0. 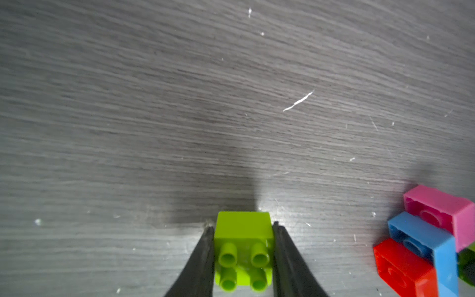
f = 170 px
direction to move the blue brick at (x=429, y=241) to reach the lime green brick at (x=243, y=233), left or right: left
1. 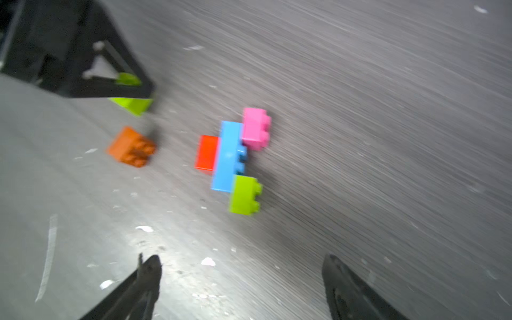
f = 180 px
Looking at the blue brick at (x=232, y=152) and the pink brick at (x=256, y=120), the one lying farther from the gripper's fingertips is the pink brick.
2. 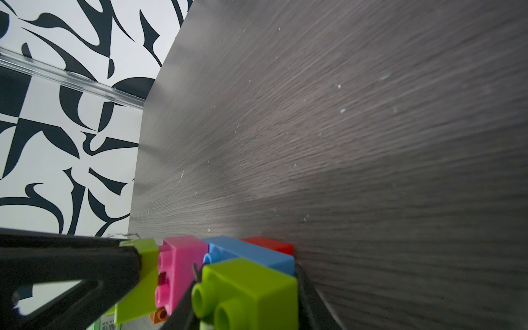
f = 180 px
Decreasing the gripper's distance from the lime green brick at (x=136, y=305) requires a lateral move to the left.
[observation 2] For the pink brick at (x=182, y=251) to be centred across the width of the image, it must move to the right.
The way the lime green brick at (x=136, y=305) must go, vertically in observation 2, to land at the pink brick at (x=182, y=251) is up.
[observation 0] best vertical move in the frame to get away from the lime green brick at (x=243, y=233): down
